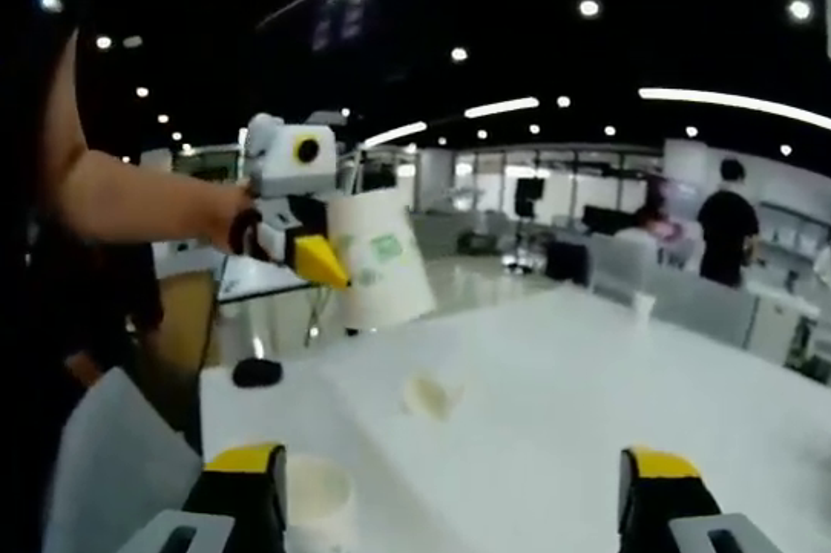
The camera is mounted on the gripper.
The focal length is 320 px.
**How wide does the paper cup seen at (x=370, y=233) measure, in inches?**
approximately 1.9 inches

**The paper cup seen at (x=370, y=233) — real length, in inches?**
approximately 3.3 inches

